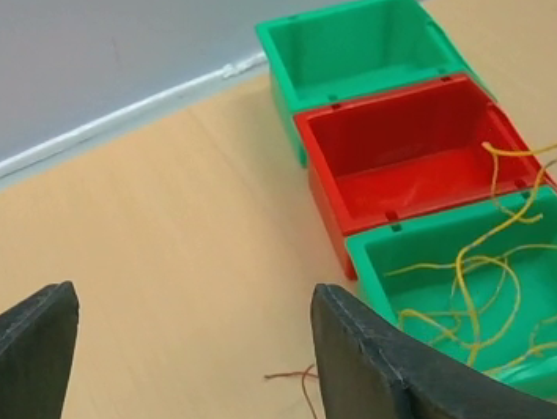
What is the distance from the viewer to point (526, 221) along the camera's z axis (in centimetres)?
42.5

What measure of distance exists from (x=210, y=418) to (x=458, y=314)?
7.43 inches

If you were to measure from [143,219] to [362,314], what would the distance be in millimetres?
420

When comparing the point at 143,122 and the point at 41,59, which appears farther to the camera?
the point at 143,122

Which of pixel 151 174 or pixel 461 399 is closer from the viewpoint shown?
pixel 461 399

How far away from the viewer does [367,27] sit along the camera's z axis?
57.7cm

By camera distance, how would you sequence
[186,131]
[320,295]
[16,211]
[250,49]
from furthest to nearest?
1. [250,49]
2. [186,131]
3. [16,211]
4. [320,295]

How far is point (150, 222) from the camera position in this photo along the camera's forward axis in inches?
20.32

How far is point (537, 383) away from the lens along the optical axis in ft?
1.140

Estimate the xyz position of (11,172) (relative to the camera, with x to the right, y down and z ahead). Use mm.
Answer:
(-257, -36, 571)

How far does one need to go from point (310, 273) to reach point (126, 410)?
0.558 ft

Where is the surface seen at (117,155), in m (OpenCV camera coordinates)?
(-0.152, -0.051, 0.568)

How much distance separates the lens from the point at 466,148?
1.775 ft

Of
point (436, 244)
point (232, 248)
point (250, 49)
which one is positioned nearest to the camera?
point (436, 244)

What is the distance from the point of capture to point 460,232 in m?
0.414

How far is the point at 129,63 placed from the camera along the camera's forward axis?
58.2 cm

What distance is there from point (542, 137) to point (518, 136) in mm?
65

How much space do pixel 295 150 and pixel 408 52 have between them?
0.510 ft

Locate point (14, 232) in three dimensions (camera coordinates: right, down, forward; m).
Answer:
(-0.230, 0.020, 0.517)

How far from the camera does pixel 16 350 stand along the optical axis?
0.103m

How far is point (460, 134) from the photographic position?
53.0 centimetres

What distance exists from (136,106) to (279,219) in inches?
8.08

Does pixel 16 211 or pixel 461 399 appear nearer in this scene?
pixel 461 399
